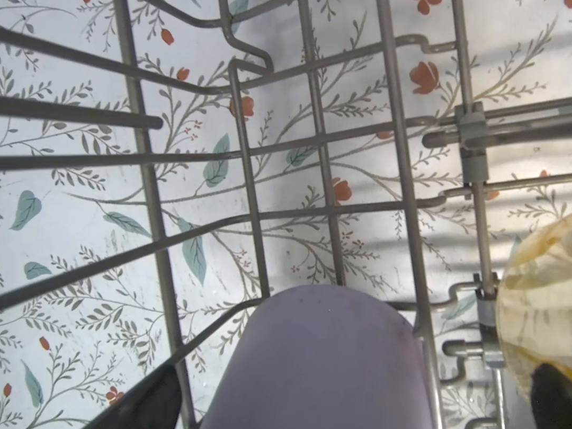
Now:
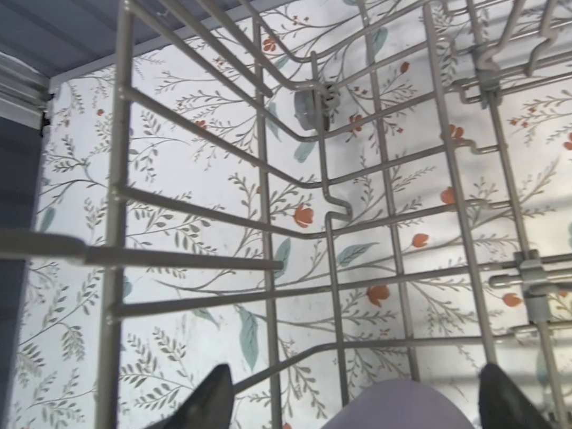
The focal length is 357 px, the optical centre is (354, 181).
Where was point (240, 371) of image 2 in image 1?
[188, 285]
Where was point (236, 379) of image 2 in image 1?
[185, 293]
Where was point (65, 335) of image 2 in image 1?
out of view
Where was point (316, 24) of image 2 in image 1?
out of view
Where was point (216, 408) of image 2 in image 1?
on the gripper
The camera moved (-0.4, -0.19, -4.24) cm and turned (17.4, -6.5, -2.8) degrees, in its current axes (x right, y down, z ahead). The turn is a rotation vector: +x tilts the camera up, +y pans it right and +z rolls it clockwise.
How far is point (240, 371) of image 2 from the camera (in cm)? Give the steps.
In image 1: (188, 285)
Lens distortion: small, but non-square pixels can throw off triangulation
Estimated depth ~ 24.7 cm
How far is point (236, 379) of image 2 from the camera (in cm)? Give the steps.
In image 1: (185, 293)
Lens distortion: small, but non-square pixels can throw off triangulation
Estimated depth ~ 24.7 cm
